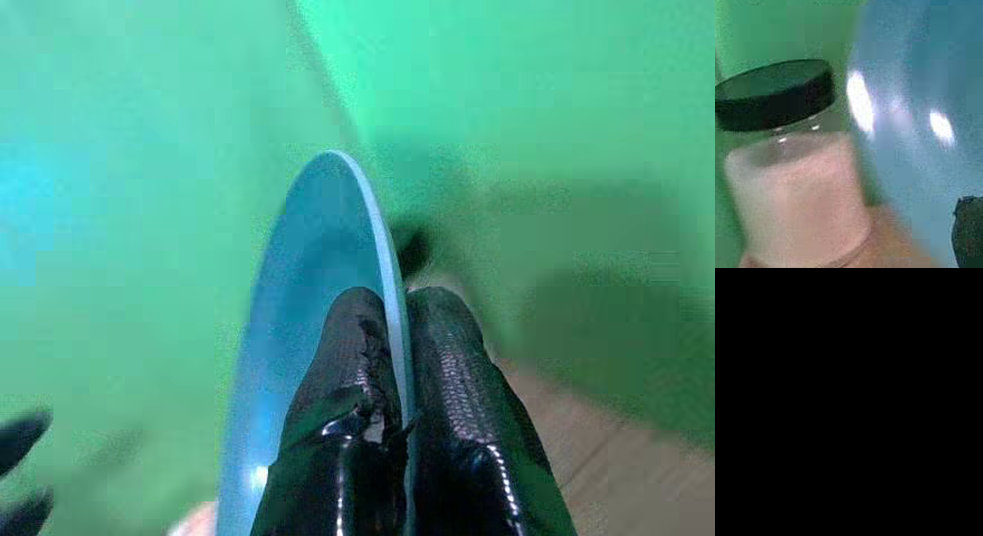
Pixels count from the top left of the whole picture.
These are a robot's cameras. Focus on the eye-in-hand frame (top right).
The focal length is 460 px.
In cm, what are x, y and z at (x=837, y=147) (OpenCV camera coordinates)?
(-1.0, 1.2, 38.7)

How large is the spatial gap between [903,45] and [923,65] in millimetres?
15

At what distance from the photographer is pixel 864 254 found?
1.267 ft

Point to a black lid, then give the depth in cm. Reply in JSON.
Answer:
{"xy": [774, 100], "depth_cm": 32.8}

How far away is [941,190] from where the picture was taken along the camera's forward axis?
0.233 metres

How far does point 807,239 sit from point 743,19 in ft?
0.670

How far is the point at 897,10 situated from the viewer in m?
0.248

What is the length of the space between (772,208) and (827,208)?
46 millimetres

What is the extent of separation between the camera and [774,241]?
369 mm

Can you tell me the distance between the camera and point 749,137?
0.343m

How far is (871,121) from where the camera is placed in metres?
0.239

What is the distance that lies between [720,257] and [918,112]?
0.713 feet

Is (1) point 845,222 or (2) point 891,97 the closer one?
(2) point 891,97

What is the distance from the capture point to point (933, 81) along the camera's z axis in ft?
0.828

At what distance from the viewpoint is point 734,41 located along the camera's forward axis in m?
0.419

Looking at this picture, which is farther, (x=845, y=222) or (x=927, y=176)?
(x=845, y=222)

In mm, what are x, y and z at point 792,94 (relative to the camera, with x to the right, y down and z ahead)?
(-41, -28, 332)
